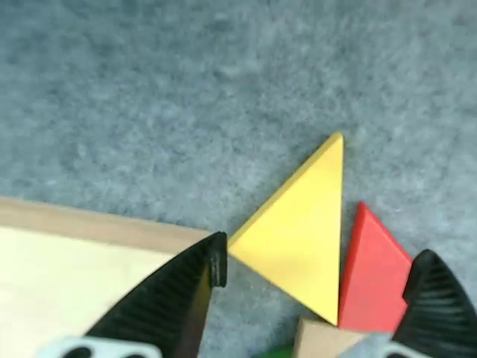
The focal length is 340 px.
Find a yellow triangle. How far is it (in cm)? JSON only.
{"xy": [288, 242], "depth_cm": 14.6}
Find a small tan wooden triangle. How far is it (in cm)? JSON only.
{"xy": [320, 339], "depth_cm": 16.8}
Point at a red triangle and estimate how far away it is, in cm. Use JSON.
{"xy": [378, 264], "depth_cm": 15.0}
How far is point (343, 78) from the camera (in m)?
0.124
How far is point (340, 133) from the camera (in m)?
0.133
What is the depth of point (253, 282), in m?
0.166
